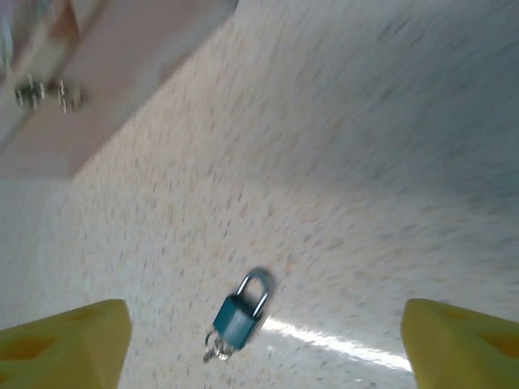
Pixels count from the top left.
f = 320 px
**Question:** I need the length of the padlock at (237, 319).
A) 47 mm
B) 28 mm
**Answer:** A) 47 mm

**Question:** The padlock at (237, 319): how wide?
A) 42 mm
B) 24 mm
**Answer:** B) 24 mm

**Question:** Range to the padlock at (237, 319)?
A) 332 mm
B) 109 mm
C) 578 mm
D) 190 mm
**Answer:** D) 190 mm

